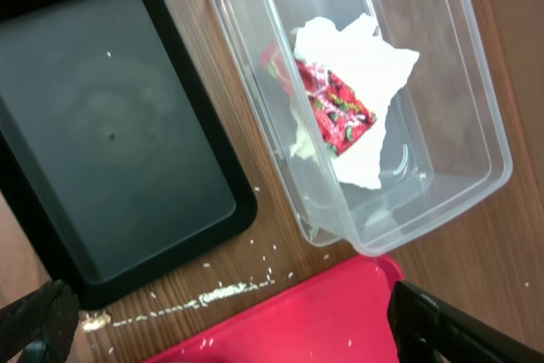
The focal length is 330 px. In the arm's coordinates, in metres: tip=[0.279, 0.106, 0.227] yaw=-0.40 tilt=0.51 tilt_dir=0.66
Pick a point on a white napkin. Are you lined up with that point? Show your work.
White napkin: at (370, 65)
Spot straight below the gripper: (167, 212)
Gap right in the image ≈ 0.202 m
Gap up in the image ≈ 0.154 m
Image right, in the arm's axes = (cos(yaw), sin(yaw)) = (cos(-0.40), sin(-0.40)) = (0.921, -0.389)
Image up, in the arm's axes = (-sin(yaw), cos(yaw)) = (0.389, 0.921)
Move = gap right · image right + gap up · image up = 0.202 · (0.921, -0.389) + 0.154 · (0.389, 0.921) = (0.246, 0.063) m
Target = tip + move = (0.279, 0.106) + (0.246, 0.063) = (0.525, 0.169) m
Distance to move = √(0.246² + 0.063²) = 0.254 m
Lined up (within 0.02 m)? 0.254 ≥ 0.02, so no
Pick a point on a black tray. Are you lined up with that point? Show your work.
Black tray: at (65, 75)
Spot straight below the gripper: (167, 212)
Gap right in the image ≈ -0.094 m
Gap up in the image ≈ 0.127 m
Image right, in the arm's axes = (cos(yaw), sin(yaw)) = (cos(-0.40), sin(-0.40)) = (0.921, -0.389)
Image up, in the arm's axes = (-sin(yaw), cos(yaw)) = (0.389, 0.921)
Move = gap right · image right + gap up · image up = -0.094 · (0.921, -0.389) + 0.127 · (0.389, 0.921) = (-0.037, 0.154) m
Target = tip + move = (0.279, 0.106) + (-0.037, 0.154) = (0.242, 0.260) m
Distance to move = √((-0.037)² + 0.154²) = 0.158 m
Lined up (within 0.02 m)? 0.158 ≥ 0.02, so no
